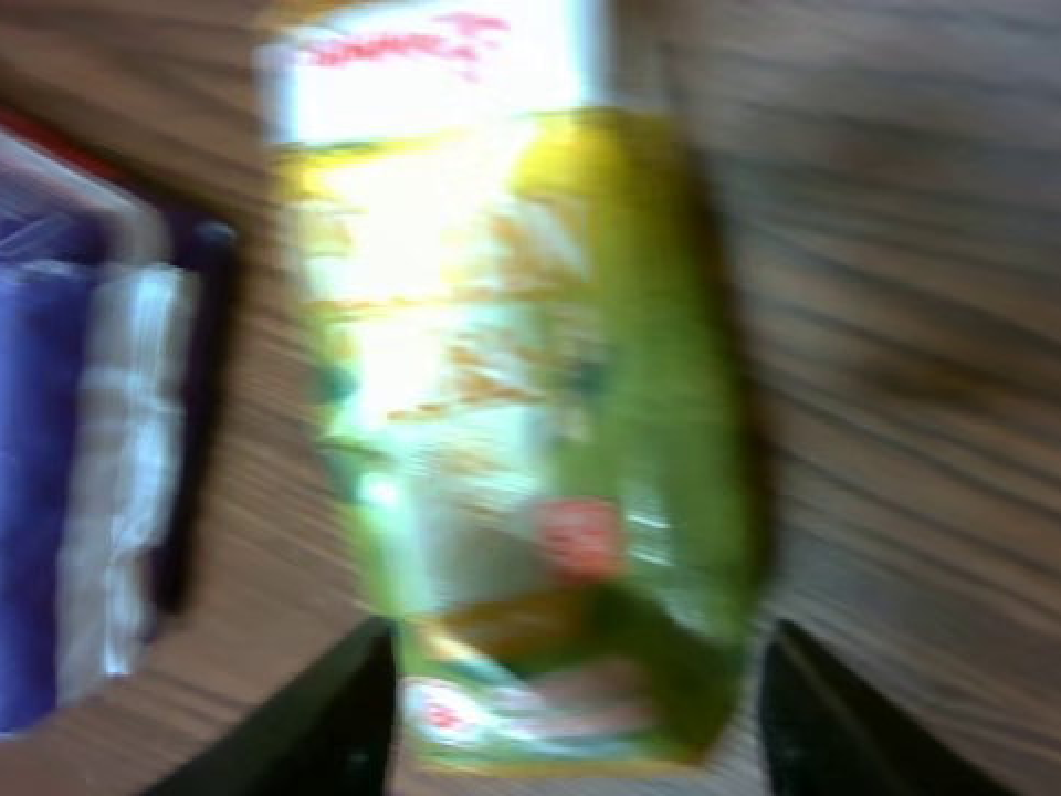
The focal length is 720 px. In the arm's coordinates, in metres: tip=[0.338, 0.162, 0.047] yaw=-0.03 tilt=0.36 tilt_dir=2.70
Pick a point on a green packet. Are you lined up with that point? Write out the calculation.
Green packet: pixel (533, 430)
Spot straight below the gripper: (604, 604)
Offset right in the picture ≈ -0.012 m
Offset up in the picture ≈ 0.026 m
Picture right, in the arm's axes = (cos(yaw), sin(yaw)) = (cos(-0.03), sin(-0.03)) = (1.000, -0.030)
Picture up, in the arm's axes = (-sin(yaw), cos(yaw)) = (0.030, 1.000)
Move = offset right × picture right + offset up × picture up = -0.012 × (1.000, -0.030) + 0.026 × (0.030, 1.000) = (-0.011, 0.026) m
Target = tip + move = (0.338, 0.162) + (-0.011, 0.026) = (0.327, 0.188) m
Distance to move = √((-0.011)² + 0.026²) = 0.028 m
Lined up (within 0.02 m)? 0.028 ≥ 0.02, so no
